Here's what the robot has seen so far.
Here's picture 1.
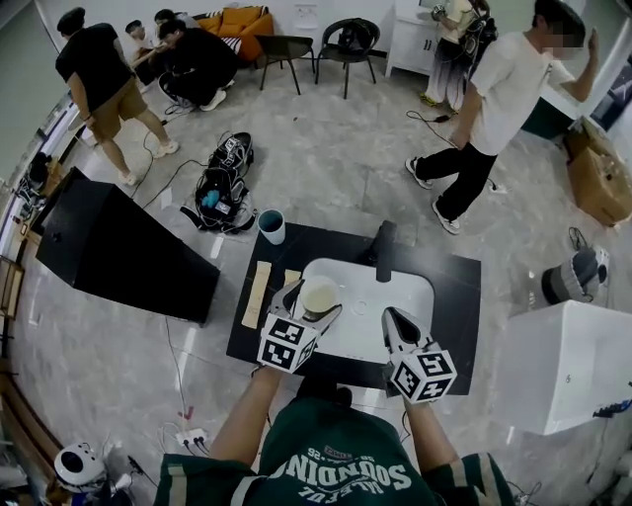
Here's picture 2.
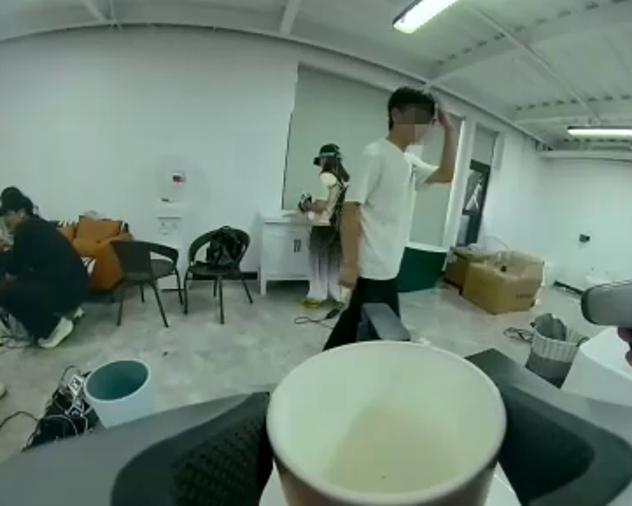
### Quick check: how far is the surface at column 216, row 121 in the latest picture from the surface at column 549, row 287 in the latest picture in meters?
5.05 m.

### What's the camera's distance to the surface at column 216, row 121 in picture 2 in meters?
2.42 m.

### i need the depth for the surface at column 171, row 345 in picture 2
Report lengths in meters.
1.63 m.

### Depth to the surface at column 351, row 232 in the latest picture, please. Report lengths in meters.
1.09 m.

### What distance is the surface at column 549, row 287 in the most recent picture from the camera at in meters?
3.17 m.

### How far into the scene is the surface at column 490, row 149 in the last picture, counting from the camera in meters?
3.45 m.

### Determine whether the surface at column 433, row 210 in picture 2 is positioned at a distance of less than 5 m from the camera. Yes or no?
Yes.

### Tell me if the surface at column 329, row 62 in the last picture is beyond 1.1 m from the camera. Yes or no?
Yes.

